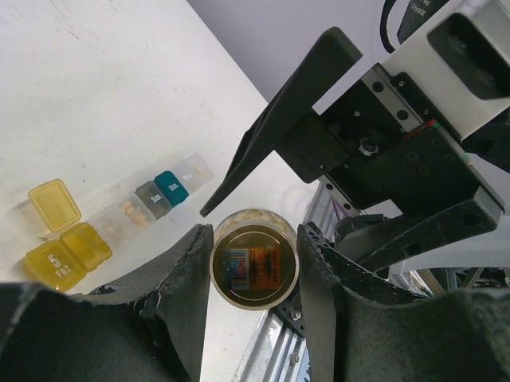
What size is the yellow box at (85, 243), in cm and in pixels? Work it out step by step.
Physical span ≈ 3.9 cm
Opposite edges: (71, 227), (101, 262)
Span in the image = √((101 − 71)² + (262 − 227)²) = 46 px
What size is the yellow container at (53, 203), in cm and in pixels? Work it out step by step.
Physical span ≈ 4.1 cm
Opposite edges: (43, 185), (68, 227)
Span in the image = √((68 − 43)² + (227 − 185)²) = 49 px
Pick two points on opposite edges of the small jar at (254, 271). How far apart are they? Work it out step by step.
Physical span ≈ 4.6 cm
Opposite edges: (254, 208), (254, 309)
Span in the image = 309 − 208 = 101 px
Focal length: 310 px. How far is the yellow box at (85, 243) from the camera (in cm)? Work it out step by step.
Depth = focal length × physical span / span in the image = 310 × 3.9 / 46 = 26.3 cm
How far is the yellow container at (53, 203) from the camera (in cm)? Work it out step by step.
Depth = focal length × physical span / span in the image = 310 × 4.1 / 49 = 25.9 cm
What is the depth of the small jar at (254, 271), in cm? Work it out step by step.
Depth = focal length × physical span / span in the image = 310 × 4.6 / 101 = 14.1 cm
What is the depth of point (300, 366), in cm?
41.0
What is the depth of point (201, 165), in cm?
42.2
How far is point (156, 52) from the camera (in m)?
0.471
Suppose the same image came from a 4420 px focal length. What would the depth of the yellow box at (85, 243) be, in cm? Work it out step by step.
Depth = focal length × physical span / span in the image = 4420 × 3.9 / 46 = 374.7 cm
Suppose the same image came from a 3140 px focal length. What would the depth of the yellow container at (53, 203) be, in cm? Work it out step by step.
Depth = focal length × physical span / span in the image = 3140 × 4.1 / 49 = 262.7 cm
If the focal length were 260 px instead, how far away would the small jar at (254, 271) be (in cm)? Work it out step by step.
Depth = focal length × physical span / span in the image = 260 × 4.6 / 101 = 11.8 cm
